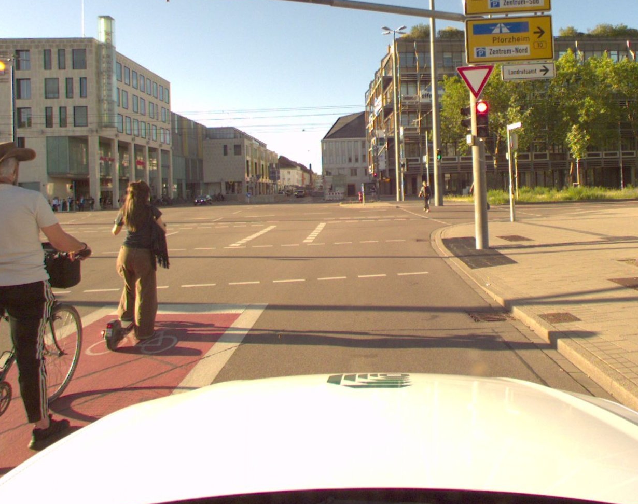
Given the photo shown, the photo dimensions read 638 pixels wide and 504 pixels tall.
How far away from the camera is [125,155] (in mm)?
78991

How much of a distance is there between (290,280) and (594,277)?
14.9ft

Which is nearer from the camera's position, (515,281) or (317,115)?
(515,281)

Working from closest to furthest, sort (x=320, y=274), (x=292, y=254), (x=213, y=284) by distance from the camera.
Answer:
(x=213, y=284) < (x=320, y=274) < (x=292, y=254)

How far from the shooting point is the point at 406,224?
1849 cm

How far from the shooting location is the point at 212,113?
33.8 meters

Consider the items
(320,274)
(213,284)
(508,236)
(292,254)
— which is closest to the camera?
(213,284)

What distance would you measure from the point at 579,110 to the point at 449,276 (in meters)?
52.4

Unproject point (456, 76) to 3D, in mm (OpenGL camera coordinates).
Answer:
(3077, 3827, -10591)

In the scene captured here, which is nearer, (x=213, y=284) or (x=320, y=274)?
(x=213, y=284)

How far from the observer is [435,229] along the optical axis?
15802 millimetres

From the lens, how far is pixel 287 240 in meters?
14.2

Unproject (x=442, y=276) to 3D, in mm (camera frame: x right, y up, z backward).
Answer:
(2044, -393, -8201)

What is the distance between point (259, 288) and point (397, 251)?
4.51 metres

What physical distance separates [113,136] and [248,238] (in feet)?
197

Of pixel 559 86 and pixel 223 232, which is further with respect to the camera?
pixel 559 86

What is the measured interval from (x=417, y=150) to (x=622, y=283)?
60.9 meters

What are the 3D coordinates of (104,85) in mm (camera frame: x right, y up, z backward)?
(-26433, 20488, -62862)

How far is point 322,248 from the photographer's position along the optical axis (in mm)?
12232

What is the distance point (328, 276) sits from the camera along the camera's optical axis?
8576mm

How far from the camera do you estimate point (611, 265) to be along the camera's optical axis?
782 centimetres

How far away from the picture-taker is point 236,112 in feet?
110

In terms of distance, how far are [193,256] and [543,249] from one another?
7539 millimetres
